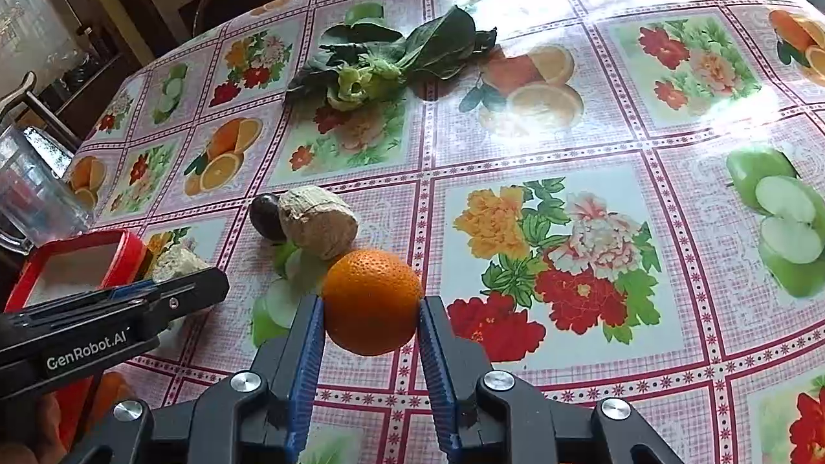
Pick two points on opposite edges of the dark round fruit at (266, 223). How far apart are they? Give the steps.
Actual size ≈ 2.6 cm
Endpoints: (261, 195), (269, 239)
Size in the image = √((269 - 261)² + (239 - 195)²) = 45 px
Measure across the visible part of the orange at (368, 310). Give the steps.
Actual size ≈ 3.4 cm
Endpoints: (359, 355), (380, 251)
Size in the image = √((380 - 359)² + (355 - 251)²) = 106 px
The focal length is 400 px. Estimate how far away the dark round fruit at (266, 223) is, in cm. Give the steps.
Depth = focal length × actual size / size in the image = 400 × 2.6 / 45 = 23.1 cm
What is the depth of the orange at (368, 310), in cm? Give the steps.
Depth = focal length × actual size / size in the image = 400 × 3.4 / 106 = 12.8 cm
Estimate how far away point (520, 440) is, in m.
0.06
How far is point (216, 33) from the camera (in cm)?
43.6
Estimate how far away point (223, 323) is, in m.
0.20
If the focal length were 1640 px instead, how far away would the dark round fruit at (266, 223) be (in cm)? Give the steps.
Depth = focal length × actual size / size in the image = 1640 × 2.6 / 45 = 94.8 cm
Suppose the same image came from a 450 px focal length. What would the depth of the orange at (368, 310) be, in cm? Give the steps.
Depth = focal length × actual size / size in the image = 450 × 3.4 / 106 = 14.4 cm
